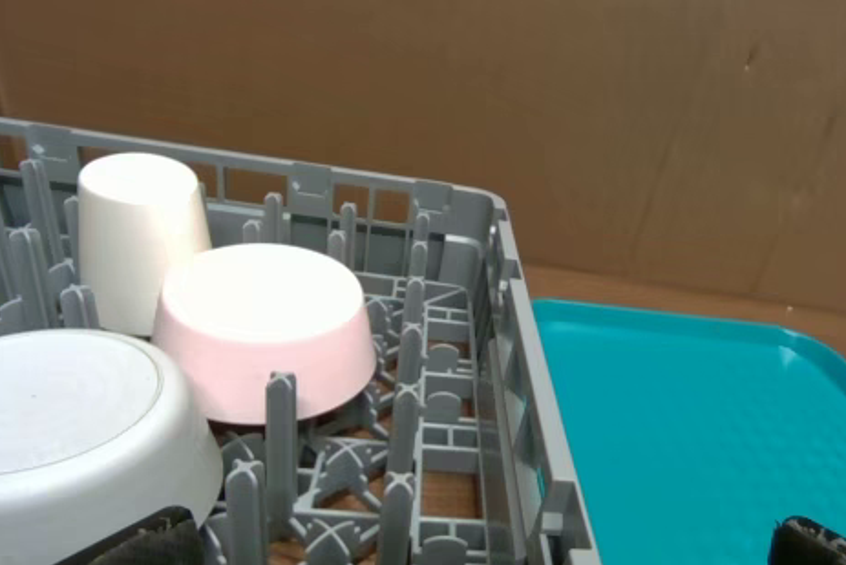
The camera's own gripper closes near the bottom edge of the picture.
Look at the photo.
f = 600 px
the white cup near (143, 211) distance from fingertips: 28.8 centimeters
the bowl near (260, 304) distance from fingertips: 22.7 centimeters
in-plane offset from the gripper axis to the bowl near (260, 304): left: 11.0 centimeters, down: 4.3 centimeters
